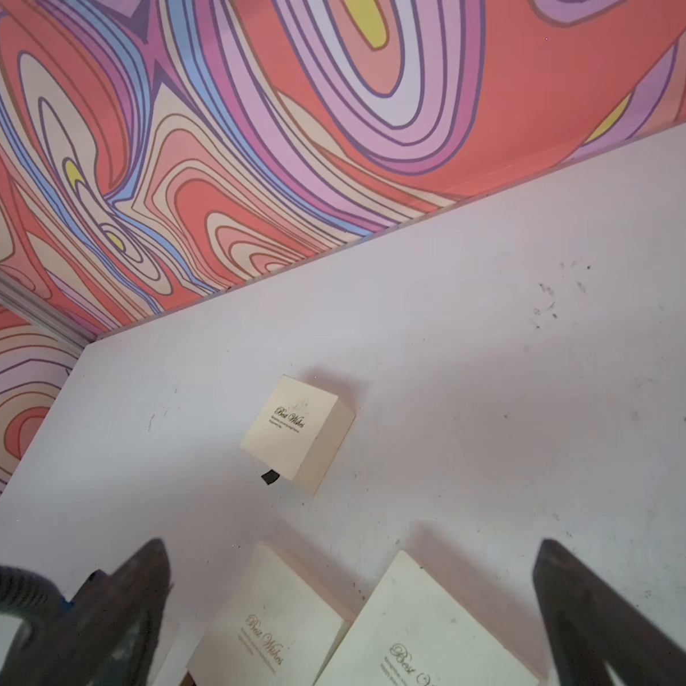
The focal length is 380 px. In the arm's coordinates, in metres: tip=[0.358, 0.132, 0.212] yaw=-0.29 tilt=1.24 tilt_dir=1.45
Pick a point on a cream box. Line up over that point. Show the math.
Cream box: at (416, 641)
Where the gripper would land: (486, 646)
Offset right in the picture ≈ -0.039 m
Offset up in the picture ≈ 0.004 m
Picture right, in the arm's axes = (cos(yaw), sin(yaw)) = (cos(-0.29), sin(-0.29)) = (0.958, -0.286)
Picture up, in the arm's axes = (-sin(yaw), cos(yaw)) = (0.286, 0.958)
Move = offset right × picture right + offset up × picture up = -0.039 × (0.958, -0.286) + 0.004 × (0.286, 0.958) = (-0.036, 0.015) m
Goal = tip + move = (0.358, 0.132) + (-0.036, 0.015) = (0.322, 0.147) m
Length of the move = √((-0.036)² + 0.015²) = 0.039 m
Lined up before the move (within 0.02 m)? 0.039 ≥ 0.02, so no
